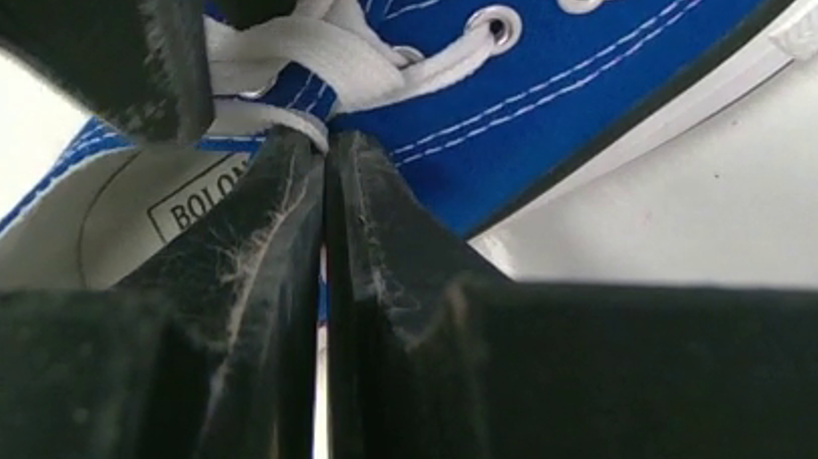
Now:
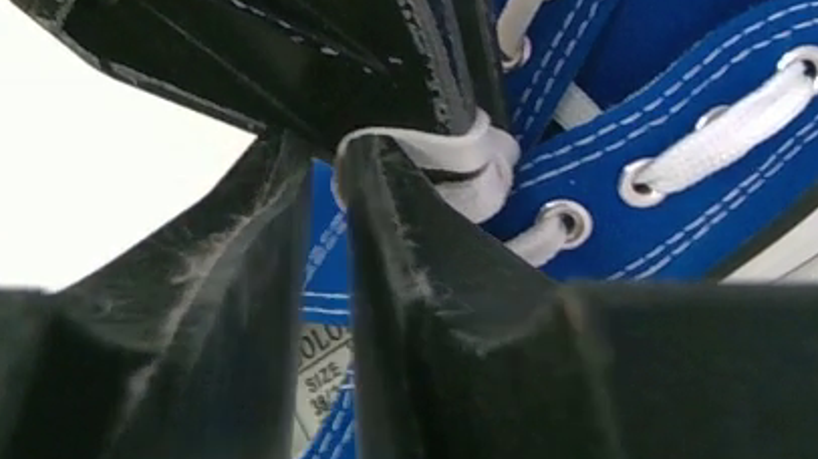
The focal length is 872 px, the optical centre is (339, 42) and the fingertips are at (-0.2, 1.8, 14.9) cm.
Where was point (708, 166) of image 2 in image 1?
out of view
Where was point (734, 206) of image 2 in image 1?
[671, 22]
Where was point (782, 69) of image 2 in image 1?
out of view
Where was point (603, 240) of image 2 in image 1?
[532, 46]
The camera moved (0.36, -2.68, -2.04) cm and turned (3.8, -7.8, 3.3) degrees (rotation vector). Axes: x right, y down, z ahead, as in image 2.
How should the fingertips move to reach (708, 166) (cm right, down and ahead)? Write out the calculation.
Match in image 1: out of view, so can't triangulate
Depth by eye ≈ 15.1 cm
Right of the camera = (x - centre x) * depth / focal length = (708 - 339) * 15.1 / 872 = 6.4 cm
Down from the camera = (y - centre y) * depth / focal length = (166 - 42) * 15.1 / 872 = 2.1 cm
Offset = (right, down, depth) - fingertips = (6.4, 2.1, 15.1) - (-0.2, 1.8, 14.9) = (6.6, 0.3, 0.2) cm
Between the fingers? no
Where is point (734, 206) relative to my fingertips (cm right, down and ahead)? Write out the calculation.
Match in image 1: (671, 22)
Lens distortion: small
Without the rotation = (671, 22) rotated by (-3.8, 7.8, -3.3) degrees = (815, 57)
Parallax in y = 57 - 206 = -149 px
Pixels from centre = 57 - 42 = 15 px
Depth = (focal length * move down - pixels from centre * move ahead) / parallax = (872 * (-2.68) - 15 * (-2.04)) / (-149) = (-2336.96 - (-30.6)) / (-149) = -2306.36 / (-149) = 15.5 cm
Right of the camera = (x - centre x) * depth / focal length = (734 - 339) * 15.5 / 872 = 7.0 cm
Down from the camera = (y - centre y) * depth / focal length = (206 - 42) * 15.5 / 872 = 2.9 cm
Offset = (right, down, depth) - fingertips = (7.0, 2.9, 15.5) - (-0.2, 1.8, 14.9) = (7.2, 1.1, 0.6) cm
Between the fingers? no
